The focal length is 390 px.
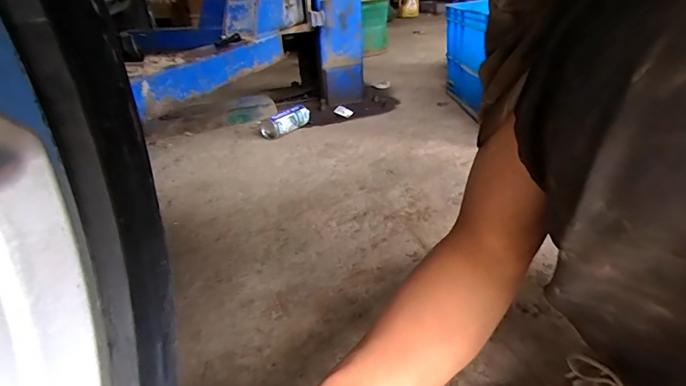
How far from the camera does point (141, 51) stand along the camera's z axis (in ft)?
5.839

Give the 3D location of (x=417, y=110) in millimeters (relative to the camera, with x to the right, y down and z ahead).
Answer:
(261, -287, 1360)

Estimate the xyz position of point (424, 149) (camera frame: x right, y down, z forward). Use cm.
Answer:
(21.6, -11.6, 103.0)

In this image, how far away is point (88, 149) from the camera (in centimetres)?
13.2

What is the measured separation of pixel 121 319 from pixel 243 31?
3.497ft

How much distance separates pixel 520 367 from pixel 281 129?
932mm

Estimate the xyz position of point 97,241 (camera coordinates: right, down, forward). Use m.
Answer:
(-0.088, 0.017, 0.138)

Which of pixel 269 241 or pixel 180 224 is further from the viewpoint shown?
pixel 180 224

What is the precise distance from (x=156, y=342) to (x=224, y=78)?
33.43 inches

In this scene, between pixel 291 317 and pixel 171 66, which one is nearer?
pixel 291 317

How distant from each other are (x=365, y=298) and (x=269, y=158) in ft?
1.986

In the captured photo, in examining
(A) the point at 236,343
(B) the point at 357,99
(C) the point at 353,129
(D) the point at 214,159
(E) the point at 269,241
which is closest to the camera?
(A) the point at 236,343

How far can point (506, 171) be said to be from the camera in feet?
0.848

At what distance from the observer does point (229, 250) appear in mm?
685

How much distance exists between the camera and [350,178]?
0.904 meters

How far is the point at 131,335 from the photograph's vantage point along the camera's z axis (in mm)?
150

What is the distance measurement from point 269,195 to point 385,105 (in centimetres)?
74.8

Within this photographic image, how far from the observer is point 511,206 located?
0.268 m

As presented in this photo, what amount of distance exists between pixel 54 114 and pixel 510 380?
482 millimetres

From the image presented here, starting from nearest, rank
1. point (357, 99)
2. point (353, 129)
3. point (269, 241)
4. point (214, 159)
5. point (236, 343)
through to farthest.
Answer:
point (236, 343) < point (269, 241) < point (214, 159) < point (353, 129) < point (357, 99)

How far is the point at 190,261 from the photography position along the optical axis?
26.06 inches

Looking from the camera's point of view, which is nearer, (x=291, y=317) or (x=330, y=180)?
(x=291, y=317)

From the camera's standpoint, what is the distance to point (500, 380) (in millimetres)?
438
